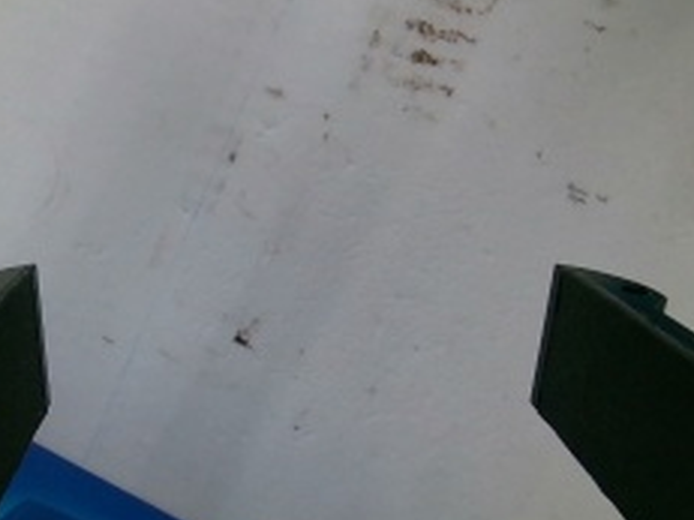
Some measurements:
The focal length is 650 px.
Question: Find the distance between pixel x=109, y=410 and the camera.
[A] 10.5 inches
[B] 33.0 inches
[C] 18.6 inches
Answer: [A]

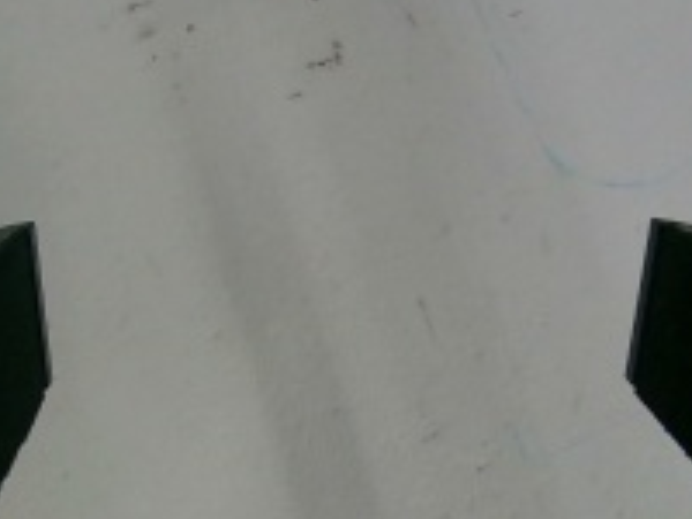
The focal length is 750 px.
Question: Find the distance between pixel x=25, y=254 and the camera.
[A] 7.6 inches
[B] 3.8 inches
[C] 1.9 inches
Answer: [B]

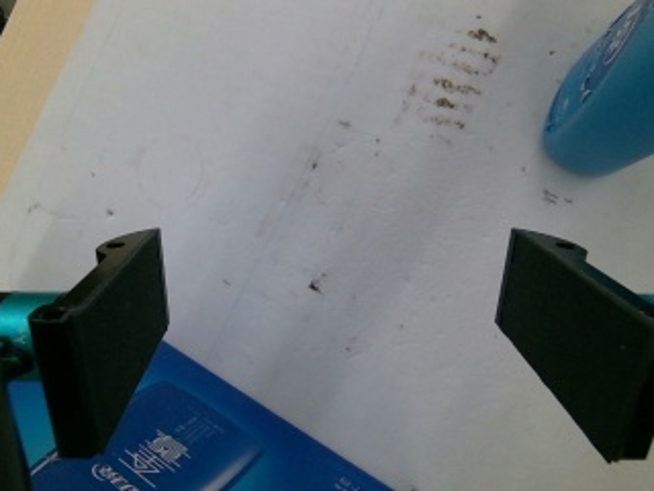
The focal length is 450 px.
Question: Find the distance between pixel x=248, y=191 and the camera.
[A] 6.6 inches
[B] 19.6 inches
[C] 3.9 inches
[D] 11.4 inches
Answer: [D]

